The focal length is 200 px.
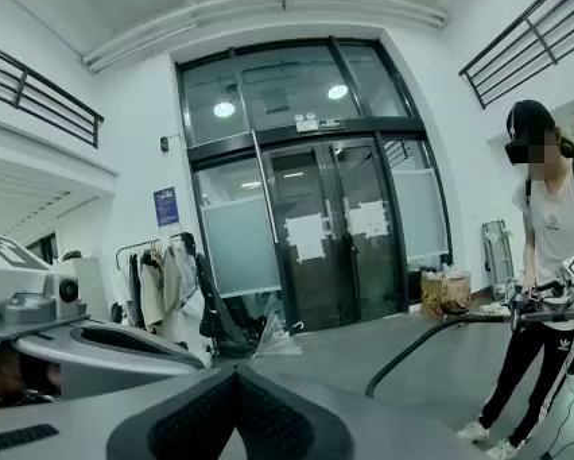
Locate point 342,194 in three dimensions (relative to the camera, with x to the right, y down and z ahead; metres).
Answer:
(0.739, -0.465, 2.782)

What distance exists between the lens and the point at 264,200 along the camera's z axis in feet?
8.813

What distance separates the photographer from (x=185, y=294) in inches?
71.46

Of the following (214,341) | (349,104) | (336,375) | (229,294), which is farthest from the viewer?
(349,104)

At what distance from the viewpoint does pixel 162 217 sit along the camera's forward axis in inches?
85.26

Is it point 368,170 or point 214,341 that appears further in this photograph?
point 368,170

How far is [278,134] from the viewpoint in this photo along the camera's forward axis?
8.845 feet

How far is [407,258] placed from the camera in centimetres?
285.3

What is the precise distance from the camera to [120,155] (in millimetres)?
2179

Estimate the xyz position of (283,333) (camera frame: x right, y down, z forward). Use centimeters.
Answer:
(0.1, 120.5, 221.9)

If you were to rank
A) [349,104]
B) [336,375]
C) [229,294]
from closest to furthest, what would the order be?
[336,375] < [229,294] < [349,104]

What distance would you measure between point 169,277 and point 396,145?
11.713 ft

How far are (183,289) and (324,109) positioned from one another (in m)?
3.111

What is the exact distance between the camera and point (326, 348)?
6.854 feet

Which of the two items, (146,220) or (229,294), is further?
(229,294)

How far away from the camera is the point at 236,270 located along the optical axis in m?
2.575

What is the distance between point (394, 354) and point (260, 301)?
5.760ft

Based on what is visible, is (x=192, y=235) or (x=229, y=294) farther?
(x=229, y=294)

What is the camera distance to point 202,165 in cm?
264.0

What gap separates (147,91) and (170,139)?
1.078m

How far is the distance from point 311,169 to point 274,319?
1.949 m

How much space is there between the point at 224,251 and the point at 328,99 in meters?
2.763

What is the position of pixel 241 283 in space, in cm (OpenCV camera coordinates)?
(-57.9, 70.6, 257.0)
